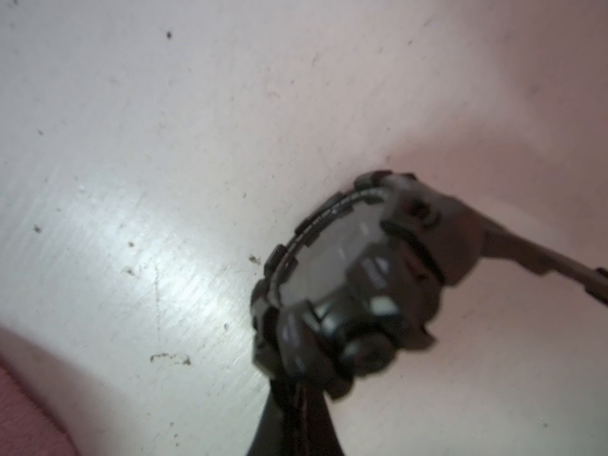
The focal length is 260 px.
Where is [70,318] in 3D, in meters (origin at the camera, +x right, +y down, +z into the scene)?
(-0.093, 0.034, 0.101)

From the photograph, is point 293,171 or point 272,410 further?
point 293,171

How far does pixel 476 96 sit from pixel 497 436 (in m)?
0.13

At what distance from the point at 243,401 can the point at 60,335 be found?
0.08m

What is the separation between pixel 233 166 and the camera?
0.282 feet

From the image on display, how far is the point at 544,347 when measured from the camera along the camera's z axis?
0.10m

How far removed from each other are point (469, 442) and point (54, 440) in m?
0.18

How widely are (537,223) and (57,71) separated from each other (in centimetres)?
16.5

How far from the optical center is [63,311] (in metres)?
0.10

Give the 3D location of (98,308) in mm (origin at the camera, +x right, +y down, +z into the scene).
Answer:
(-81, 30, 100)

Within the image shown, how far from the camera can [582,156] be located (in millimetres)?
85

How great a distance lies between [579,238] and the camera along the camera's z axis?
0.299ft

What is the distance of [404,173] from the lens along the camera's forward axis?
86mm

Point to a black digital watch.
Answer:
(348,272)

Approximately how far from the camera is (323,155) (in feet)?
0.28

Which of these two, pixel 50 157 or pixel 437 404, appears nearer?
pixel 50 157

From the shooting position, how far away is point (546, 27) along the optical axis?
76mm

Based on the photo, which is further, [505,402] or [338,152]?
[505,402]
